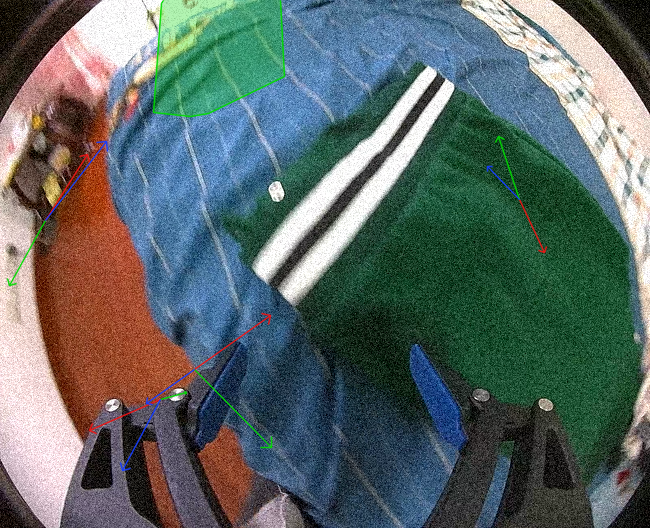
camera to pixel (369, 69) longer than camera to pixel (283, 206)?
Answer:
Yes.
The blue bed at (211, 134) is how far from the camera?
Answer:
Approximately 18.2 cm.
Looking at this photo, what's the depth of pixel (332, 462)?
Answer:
Approximately 14.3 cm.
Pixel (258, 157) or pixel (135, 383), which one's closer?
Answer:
Pixel (258, 157).
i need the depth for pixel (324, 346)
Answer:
Approximately 15.9 cm.
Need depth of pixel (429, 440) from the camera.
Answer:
Approximately 14.6 cm.
